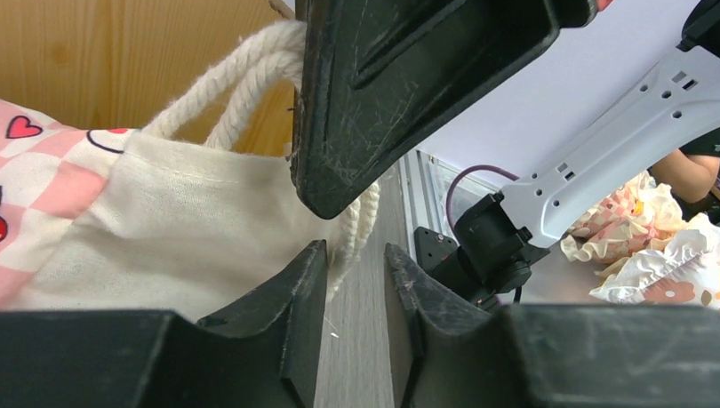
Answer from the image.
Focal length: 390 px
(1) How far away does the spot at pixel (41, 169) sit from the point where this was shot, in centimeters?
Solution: 10.8 cm.
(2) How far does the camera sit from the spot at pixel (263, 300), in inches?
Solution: 3.4 in.
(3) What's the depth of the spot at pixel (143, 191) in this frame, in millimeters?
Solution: 109 mm.
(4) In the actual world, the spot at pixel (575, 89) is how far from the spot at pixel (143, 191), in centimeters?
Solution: 69.0 cm.
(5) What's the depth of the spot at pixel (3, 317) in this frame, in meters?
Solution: 0.034 m.
